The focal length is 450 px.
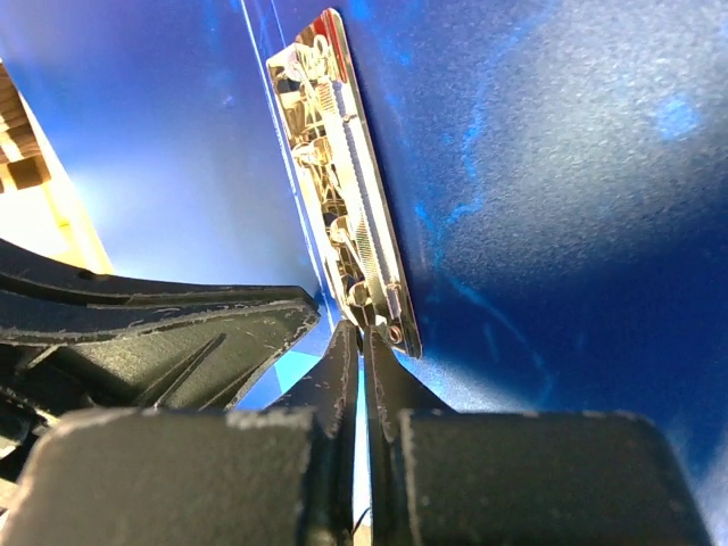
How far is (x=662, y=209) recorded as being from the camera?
0.074 metres

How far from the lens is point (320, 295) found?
6.99 inches

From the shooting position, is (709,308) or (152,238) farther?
(152,238)

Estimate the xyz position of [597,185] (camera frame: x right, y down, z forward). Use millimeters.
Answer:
(42, -17, 81)

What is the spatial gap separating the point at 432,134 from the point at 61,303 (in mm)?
129

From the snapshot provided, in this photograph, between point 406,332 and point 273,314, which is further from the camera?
point 273,314

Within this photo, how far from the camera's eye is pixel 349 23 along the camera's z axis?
114 mm

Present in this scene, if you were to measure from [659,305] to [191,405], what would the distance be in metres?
0.155

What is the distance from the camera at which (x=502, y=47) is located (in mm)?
86

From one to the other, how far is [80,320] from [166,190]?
13.4 centimetres

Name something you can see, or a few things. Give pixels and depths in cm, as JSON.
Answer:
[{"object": "metal clip", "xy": [341, 193], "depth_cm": 13.4}]

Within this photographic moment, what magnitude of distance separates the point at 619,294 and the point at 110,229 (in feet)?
1.203

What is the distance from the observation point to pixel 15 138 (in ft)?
1.028

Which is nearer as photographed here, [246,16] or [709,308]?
[709,308]

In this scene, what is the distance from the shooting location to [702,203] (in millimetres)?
70

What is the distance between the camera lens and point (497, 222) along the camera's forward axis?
101 mm

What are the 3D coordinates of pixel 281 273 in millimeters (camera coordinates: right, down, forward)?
(-38, -2, 197)

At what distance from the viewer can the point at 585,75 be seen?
3.00 inches
